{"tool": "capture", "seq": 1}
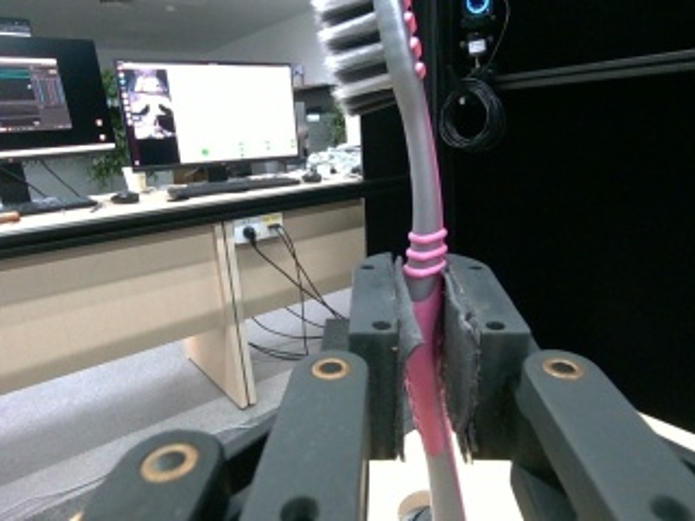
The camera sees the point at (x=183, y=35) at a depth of 18 ft.
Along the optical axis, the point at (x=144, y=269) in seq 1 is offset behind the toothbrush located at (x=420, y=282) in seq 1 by 5 ft.
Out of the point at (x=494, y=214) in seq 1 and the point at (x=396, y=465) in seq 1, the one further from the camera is the point at (x=494, y=214) in seq 1.
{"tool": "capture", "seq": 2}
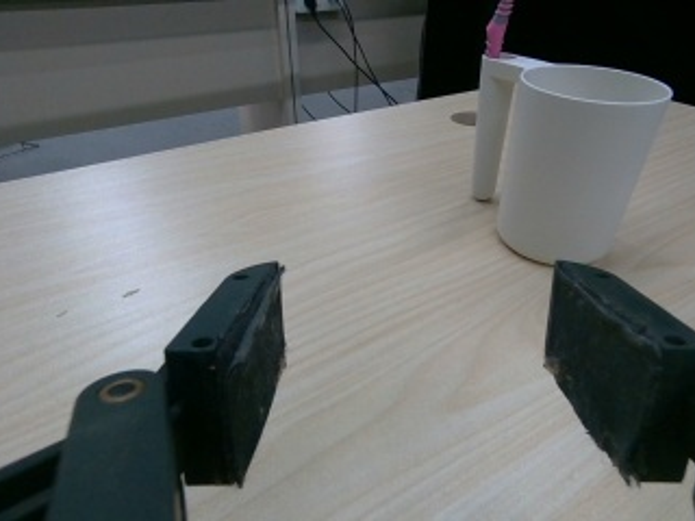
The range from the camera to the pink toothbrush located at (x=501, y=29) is 1 ft.
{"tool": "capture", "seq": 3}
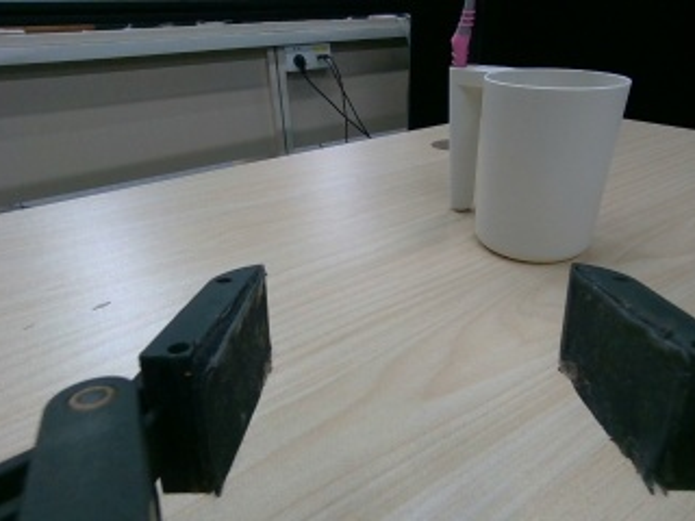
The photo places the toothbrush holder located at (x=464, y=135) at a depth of 1 ft.
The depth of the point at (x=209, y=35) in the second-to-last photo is 5 ft.
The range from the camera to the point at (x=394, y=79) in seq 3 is 6 ft.
